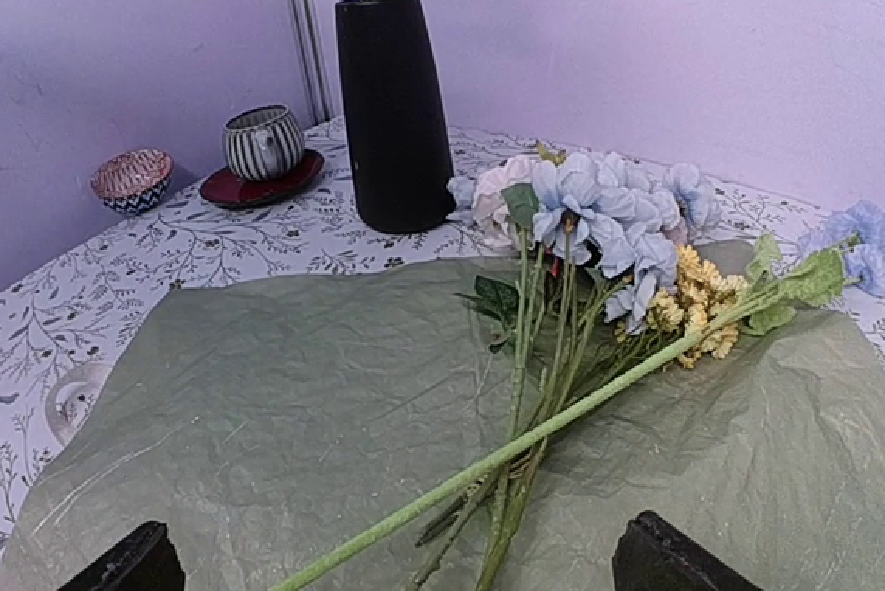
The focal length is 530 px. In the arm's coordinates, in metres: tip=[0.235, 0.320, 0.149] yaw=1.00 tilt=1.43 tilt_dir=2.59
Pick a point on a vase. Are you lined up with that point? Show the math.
Vase: at (391, 92)
Where the gripper would land if it went straight down: below the image
Gap right in the image ≈ 0.003 m
Gap up in the image ≈ 0.384 m
Image right, in the arm's axes = (cos(yaw), sin(yaw)) = (cos(1.00), sin(1.00)) = (0.540, 0.841)
Image up, in the arm's axes = (-sin(yaw), cos(yaw)) = (-0.841, 0.540)
Move = gap right · image right + gap up · image up = 0.003 · (0.540, 0.841) + 0.384 · (-0.841, 0.540) = (-0.321, 0.210) m
New position = tip + move = (0.235, 0.320) + (-0.321, 0.210) = (-0.086, 0.530) m
Length of the move = √((-0.321)² + 0.210²) = 0.384 m
Lined up (within 0.02 m)? 0.384 ≥ 0.02, so no
